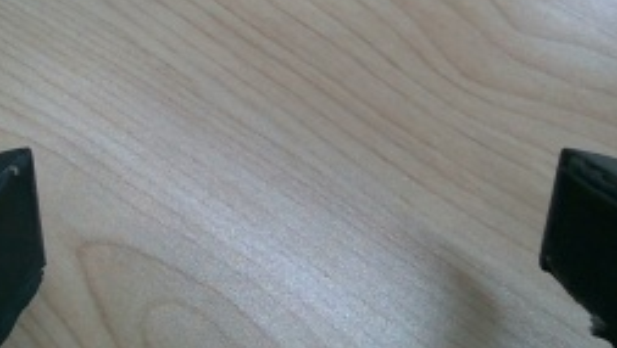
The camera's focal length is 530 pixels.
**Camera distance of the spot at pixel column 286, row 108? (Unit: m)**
0.133 m

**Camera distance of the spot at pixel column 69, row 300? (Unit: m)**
0.106 m

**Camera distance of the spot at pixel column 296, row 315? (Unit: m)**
0.112 m

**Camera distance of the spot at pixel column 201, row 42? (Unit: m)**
0.139 m

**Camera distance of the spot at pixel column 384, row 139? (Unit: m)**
0.133 m

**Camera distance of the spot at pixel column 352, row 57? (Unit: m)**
0.143 m

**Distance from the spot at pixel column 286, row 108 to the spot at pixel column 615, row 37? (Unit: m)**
0.098 m

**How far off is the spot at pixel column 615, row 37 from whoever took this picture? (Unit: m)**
0.158 m

